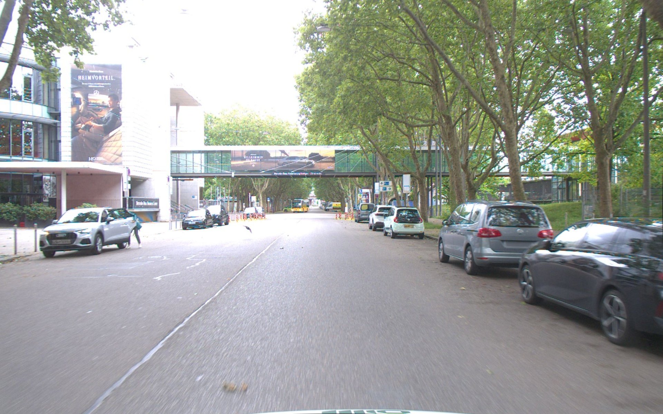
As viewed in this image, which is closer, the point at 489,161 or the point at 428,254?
the point at 428,254

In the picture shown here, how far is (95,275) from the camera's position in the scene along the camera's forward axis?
12.9 meters

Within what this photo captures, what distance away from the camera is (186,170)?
6386cm

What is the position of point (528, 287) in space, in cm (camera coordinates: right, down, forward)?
(321, 134, 933)

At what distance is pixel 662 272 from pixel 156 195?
187 ft

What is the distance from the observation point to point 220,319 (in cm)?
744

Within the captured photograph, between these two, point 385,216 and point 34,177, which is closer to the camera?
point 385,216

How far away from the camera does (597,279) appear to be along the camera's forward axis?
23.2 feet

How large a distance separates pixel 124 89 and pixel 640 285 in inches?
1992

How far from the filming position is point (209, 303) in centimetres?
870

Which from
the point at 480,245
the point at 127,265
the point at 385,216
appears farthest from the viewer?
the point at 385,216

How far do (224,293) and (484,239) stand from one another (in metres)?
6.07

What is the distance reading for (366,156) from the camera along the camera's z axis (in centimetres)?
5775

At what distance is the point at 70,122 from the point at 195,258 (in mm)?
39682

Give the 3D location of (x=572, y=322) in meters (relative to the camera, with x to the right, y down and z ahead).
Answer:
(3.27, 1.57, 7.76)

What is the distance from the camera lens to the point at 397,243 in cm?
2419

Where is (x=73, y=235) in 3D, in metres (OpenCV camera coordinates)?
(-8.75, 0.99, 18.49)

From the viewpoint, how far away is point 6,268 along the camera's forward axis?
51.1 ft

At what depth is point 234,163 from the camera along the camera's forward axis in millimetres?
64186

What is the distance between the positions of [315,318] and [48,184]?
1947 inches

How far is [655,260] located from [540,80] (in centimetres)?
3546

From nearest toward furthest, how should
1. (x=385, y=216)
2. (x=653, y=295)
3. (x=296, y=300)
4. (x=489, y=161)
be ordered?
(x=653, y=295) < (x=296, y=300) < (x=385, y=216) < (x=489, y=161)

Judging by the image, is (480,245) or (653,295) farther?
(480,245)
